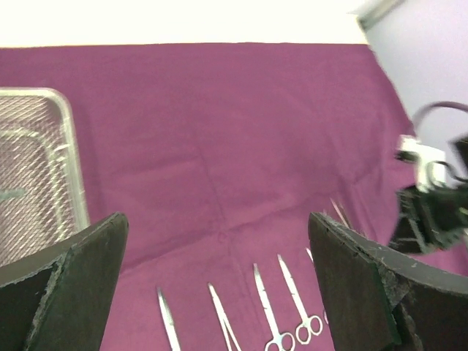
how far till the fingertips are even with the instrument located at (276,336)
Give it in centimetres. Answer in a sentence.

For the fingertips to be even with the instrument located at (276,336), the arm must advance 3.3 centimetres.

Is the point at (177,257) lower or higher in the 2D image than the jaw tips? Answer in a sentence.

In the 2D image, the point at (177,257) appears lower than the jaw tips.

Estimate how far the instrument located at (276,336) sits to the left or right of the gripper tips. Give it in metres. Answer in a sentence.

The side offset from the fingertips to the instrument located at (276,336) works out to 0.086 metres right.

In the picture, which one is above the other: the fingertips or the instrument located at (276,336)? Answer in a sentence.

In the picture, the fingertips are above the instrument located at (276,336).

